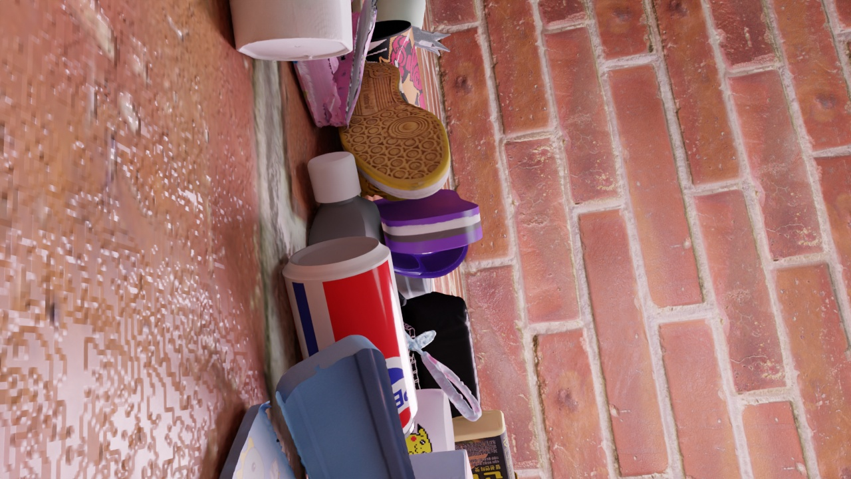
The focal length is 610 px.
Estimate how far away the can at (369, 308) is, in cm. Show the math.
Opposite edges: (367, 237), (405, 435)
Real span across the line of sight: about 13.5 cm
Apparent span = sqrt((405 - 367)^2 + (435 - 237)^2) = 202 px
Distance = focal length * real span / apparent span = 610 * 13.5 / 202 = 40.8 cm
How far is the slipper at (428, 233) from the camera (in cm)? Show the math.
Opposite edges: (383, 233), (482, 233)
Real span across the line of sight: about 10.1 cm
Apparent span = 482 - 383 = 99 px
Distance = focal length * real span / apparent span = 610 * 10.1 / 99 = 62.2 cm
